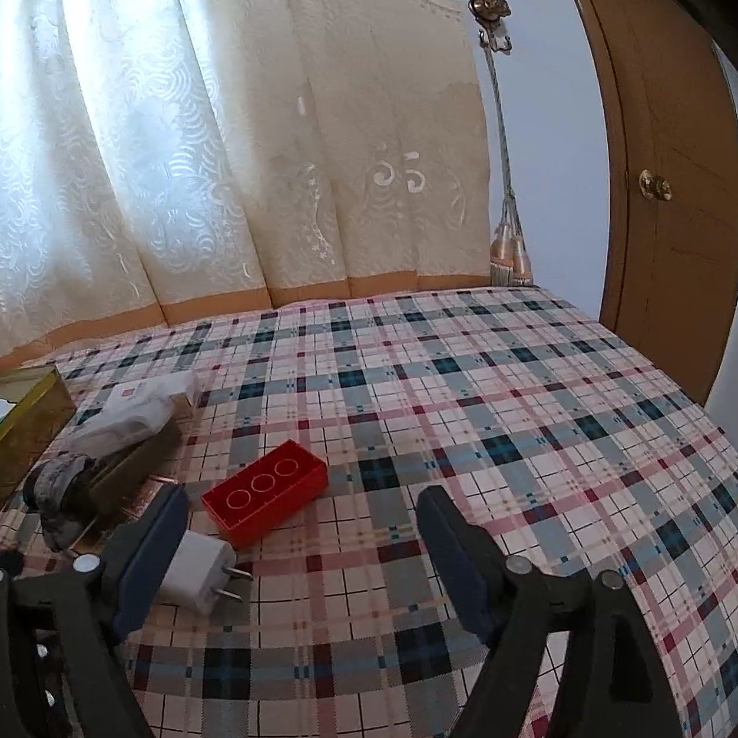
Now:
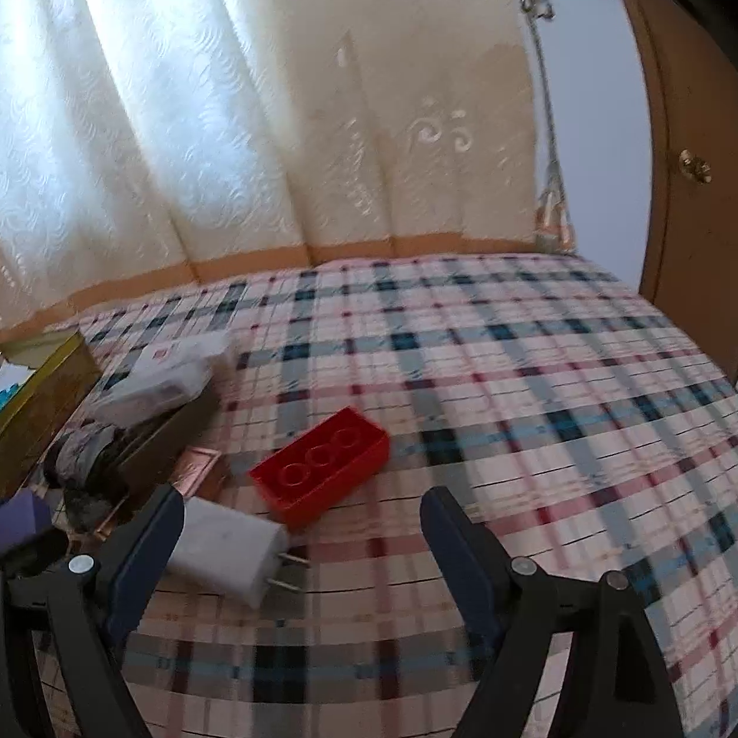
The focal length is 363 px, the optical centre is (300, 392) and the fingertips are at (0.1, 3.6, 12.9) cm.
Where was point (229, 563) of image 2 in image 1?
[185, 575]
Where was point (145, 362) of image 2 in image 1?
[114, 399]
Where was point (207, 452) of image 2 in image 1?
[167, 480]
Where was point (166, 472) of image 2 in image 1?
[131, 498]
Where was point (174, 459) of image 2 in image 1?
[138, 486]
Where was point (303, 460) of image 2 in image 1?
[248, 487]
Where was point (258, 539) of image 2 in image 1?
[210, 555]
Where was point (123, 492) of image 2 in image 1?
[93, 514]
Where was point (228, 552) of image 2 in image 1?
[185, 566]
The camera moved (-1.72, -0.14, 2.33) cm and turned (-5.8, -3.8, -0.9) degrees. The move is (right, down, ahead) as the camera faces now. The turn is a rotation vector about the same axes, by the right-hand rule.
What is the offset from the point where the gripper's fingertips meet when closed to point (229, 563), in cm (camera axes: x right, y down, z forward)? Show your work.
In image 1: (185, 575)
Lens distortion: too large to triangulate
Estimated depth ≈ 13.2 cm
Right of the camera ≈ -2.9 cm
Down from the camera ≈ 6.8 cm
Offset = (right, down, depth) − fingertips = (-2.9, 6.8, 13.2) − (0.1, 3.6, 12.9) = (-3.0, 3.2, 0.3) cm
Would closing now pinch that exact spot? no
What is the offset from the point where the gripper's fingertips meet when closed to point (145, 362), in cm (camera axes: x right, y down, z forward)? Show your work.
In image 1: (114, 399)
Lens distortion: too large to triangulate
Estimated depth ≈ 26.3 cm
Right of the camera ≈ -12.1 cm
Down from the camera ≈ -2.4 cm
Offset = (right, down, depth) − fingertips = (-12.1, -2.4, 26.3) − (0.1, 3.6, 12.9) = (-12.2, -6.0, 13.4) cm
Would closing now pinch that exact spot? no
